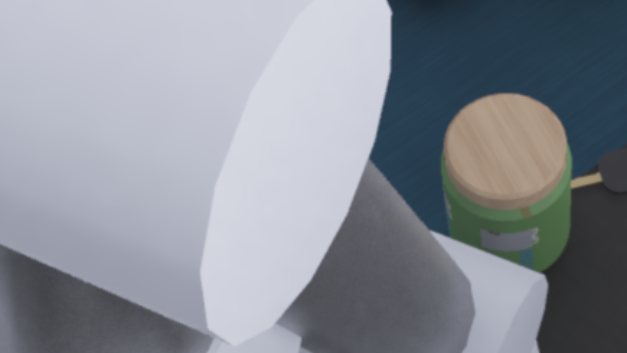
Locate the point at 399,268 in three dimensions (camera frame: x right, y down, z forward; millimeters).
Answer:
(30, 32, 507)

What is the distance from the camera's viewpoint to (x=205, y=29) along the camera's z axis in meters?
0.304

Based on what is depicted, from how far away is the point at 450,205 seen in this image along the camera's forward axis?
0.768 meters

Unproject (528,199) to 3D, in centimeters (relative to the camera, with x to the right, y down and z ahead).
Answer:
(10.9, 1.2, 73.1)

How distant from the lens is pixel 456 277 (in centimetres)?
62.0

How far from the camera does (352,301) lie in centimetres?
48.0

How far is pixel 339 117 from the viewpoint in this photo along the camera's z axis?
1.144 feet

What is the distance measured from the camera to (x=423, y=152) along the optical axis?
85.9 cm

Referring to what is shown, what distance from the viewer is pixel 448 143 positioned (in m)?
0.746

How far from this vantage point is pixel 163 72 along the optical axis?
0.302 metres

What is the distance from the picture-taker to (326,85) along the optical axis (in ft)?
1.093
